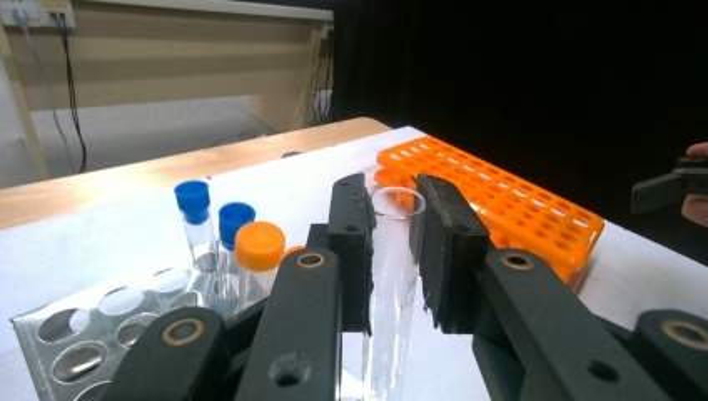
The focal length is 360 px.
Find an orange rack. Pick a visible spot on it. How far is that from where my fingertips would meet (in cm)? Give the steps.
Where the fingertips would meet: pixel (385, 207), depth ≈ 11.2 cm
Orange rack: pixel (535, 221), depth ≈ 36.8 cm
Forward = object depth - fingertip depth = 36.8 - 11.2 = 25.6 cm
Right of the fingertips ≈ 17.5 cm
Down from the fingertips ≈ 1.9 cm
Distance = sqrt(forward^2 + right^2 + down^2) = sqrt(25.6^2 + 17.5^2 + 1.9^2) = 31.1 cm
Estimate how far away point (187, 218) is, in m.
0.185
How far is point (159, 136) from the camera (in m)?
1.769
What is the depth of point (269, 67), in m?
1.702
